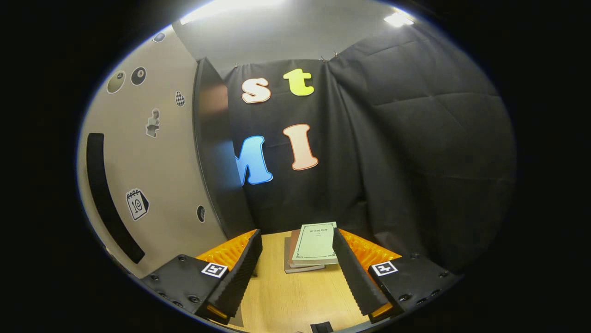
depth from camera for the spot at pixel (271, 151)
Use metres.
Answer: 0.789 meters
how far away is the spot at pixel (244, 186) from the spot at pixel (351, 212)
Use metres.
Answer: 0.626 meters
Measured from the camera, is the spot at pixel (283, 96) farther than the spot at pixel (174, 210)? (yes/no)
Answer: yes
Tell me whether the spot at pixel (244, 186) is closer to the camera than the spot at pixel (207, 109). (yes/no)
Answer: no
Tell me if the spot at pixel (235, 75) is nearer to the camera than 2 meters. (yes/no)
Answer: yes
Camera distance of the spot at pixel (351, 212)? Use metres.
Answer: 0.777 meters
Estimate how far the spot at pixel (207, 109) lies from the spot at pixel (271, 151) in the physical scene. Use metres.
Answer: 0.492 meters
